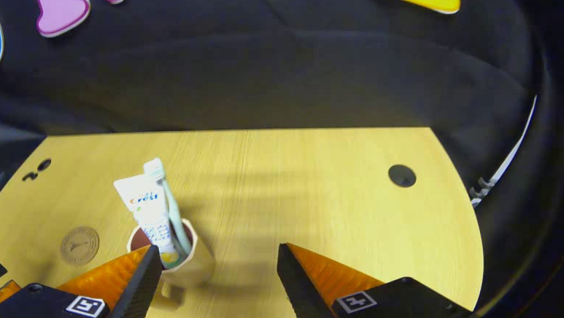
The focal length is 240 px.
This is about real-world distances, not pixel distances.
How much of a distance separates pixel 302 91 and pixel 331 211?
0.22 metres

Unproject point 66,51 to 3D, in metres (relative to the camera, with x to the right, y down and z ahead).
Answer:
(-0.350, -0.209, 0.229)

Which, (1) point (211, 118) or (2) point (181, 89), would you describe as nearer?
(2) point (181, 89)

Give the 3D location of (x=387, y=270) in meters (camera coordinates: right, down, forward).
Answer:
(0.148, 0.161, 0.252)

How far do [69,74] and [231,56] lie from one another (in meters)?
0.32

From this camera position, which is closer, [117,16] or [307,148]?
[117,16]

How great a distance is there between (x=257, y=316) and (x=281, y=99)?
368mm

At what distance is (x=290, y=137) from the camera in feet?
1.46

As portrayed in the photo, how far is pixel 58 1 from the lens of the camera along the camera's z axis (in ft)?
0.46

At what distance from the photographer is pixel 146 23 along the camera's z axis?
0.772ft

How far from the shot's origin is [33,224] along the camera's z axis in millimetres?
258

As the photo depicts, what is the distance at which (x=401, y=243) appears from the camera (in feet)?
0.91

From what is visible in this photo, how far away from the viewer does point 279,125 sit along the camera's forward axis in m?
0.45

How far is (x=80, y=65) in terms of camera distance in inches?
10.40

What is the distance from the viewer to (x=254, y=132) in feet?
1.50

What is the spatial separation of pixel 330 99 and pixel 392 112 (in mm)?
137

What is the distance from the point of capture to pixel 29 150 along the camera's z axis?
0.44m

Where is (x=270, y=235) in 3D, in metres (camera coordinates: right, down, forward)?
(-0.011, 0.116, 0.300)

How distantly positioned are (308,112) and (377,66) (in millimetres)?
159

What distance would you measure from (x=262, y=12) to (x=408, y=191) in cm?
36.4
